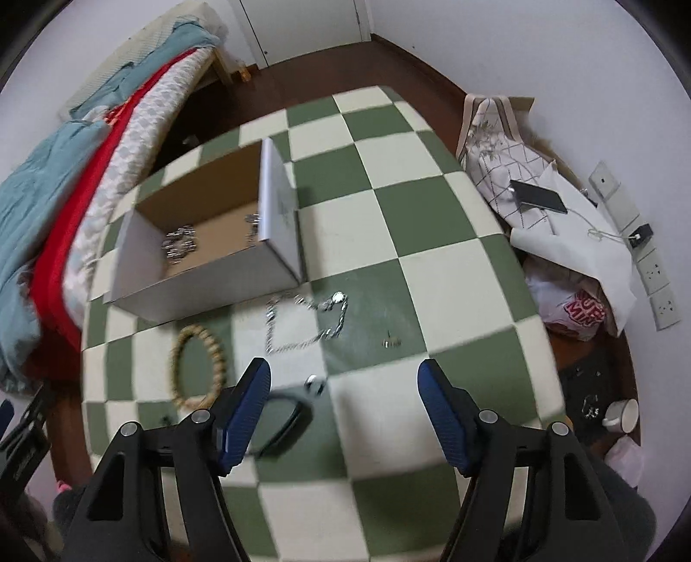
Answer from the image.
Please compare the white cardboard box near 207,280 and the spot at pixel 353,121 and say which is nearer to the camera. the white cardboard box near 207,280
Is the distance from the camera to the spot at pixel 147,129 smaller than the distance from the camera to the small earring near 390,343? no
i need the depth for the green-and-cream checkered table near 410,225 0.223 meters
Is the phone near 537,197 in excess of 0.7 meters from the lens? no
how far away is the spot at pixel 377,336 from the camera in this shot 0.194 meters
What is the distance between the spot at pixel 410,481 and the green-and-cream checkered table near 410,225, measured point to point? 0.207 meters
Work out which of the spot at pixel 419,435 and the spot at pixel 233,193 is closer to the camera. the spot at pixel 419,435
